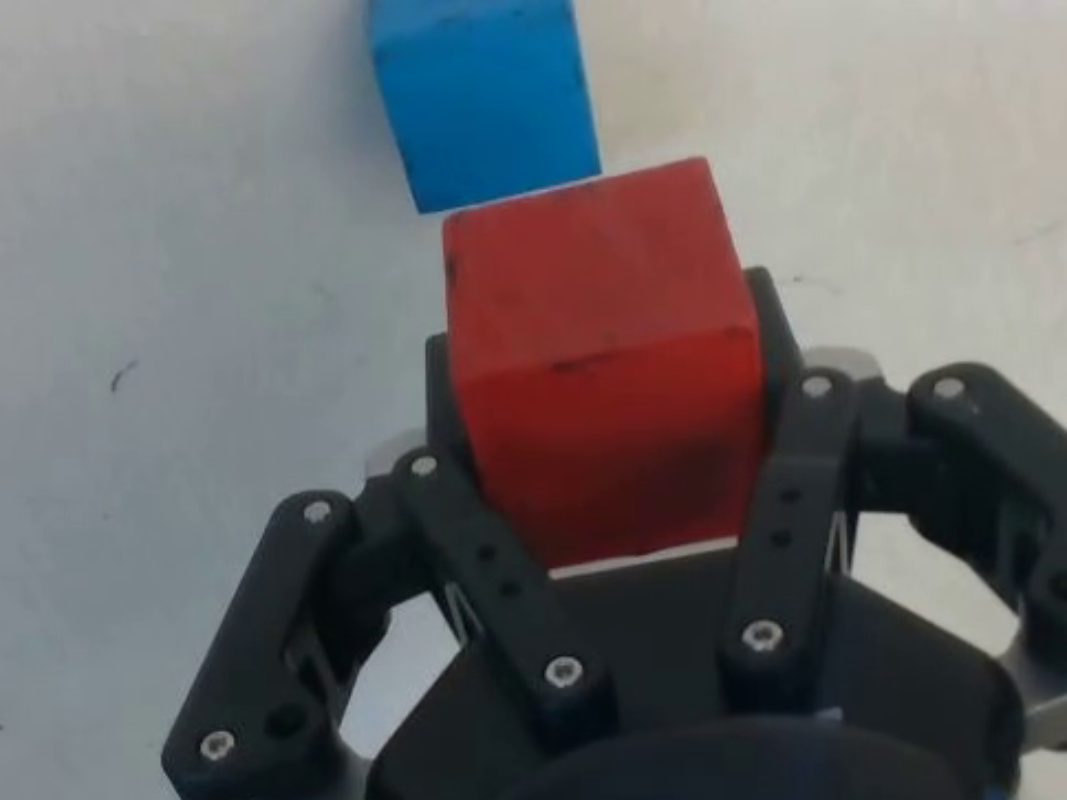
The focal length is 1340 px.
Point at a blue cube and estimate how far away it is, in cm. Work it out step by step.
Location: (481, 98)
Edge pixels: (385, 110), (583, 73)
Apparent size = √((583 − 385)² + (110 − 73)²) = 201 px
Physical size ≈ 4.9 cm
Depth = focal length × physical size / apparent size = 1340 × 4.9 / 201 = 32.7 cm
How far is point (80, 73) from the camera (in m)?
0.379
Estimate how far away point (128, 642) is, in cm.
55.3
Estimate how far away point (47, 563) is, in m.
0.519
